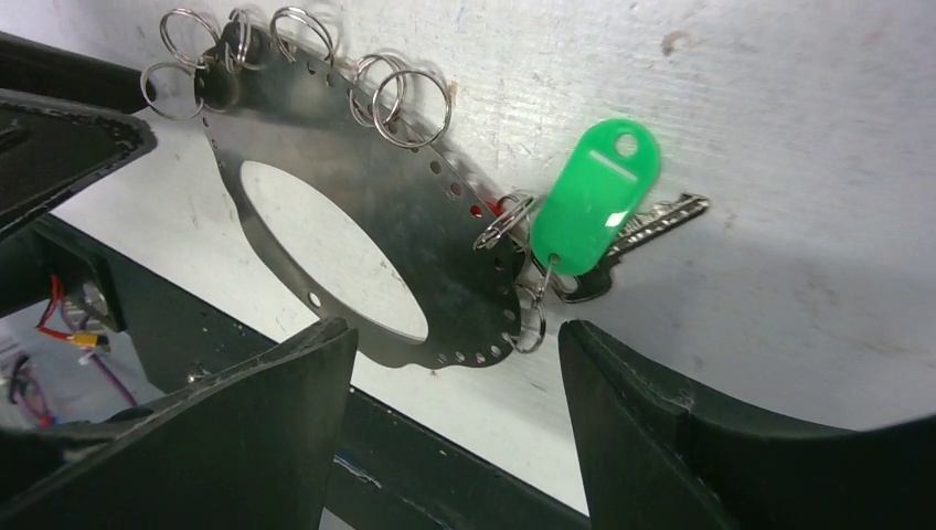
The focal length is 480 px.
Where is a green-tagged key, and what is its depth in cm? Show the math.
Position in the image: (603, 187)
Edges: (552, 269), (639, 124)
Size in the image = sqrt((639 - 552)^2 + (269 - 124)^2) = 169 px
True size: about 4.8 cm
Depth = focal length * true size / size in the image = 480 * 4.8 / 169 = 13.6 cm
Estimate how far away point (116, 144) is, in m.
0.18
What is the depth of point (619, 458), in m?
0.09
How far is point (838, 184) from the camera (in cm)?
10.5
